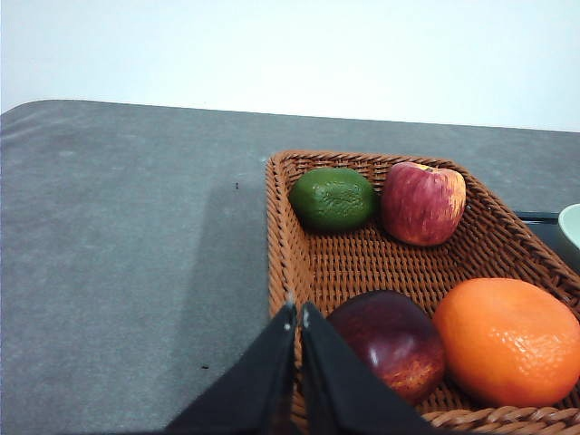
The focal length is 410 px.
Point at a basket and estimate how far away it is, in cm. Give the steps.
Pixel: (324, 269)
Opposite edges: (268, 232), (534, 235)
Apparent size = sqrt((534 - 268)^2 + (235 - 232)^2) = 266 px
Physical size ≈ 20.0 cm
Depth = focal length * physical size / apparent size = 410 * 20.0 / 266 = 30.8 cm
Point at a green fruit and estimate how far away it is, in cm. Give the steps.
Pixel: (333, 199)
Opposite edges: (333, 168), (333, 231)
Apparent size = 231 - 168 = 63 px
Physical size ≈ 5.7 cm
Depth = focal length * physical size / apparent size = 410 * 5.7 / 63 = 37.1 cm
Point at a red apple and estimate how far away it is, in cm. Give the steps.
Pixel: (423, 197)
Opposite edges: (382, 197), (462, 212)
Apparent size = sqrt((462 - 382)^2 + (212 - 197)^2) = 81 px
Physical size ≈ 6.7 cm
Depth = focal length * physical size / apparent size = 410 * 6.7 / 81 = 33.9 cm
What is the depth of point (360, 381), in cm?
8.2
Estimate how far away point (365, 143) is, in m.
0.638
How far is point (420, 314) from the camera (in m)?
0.216
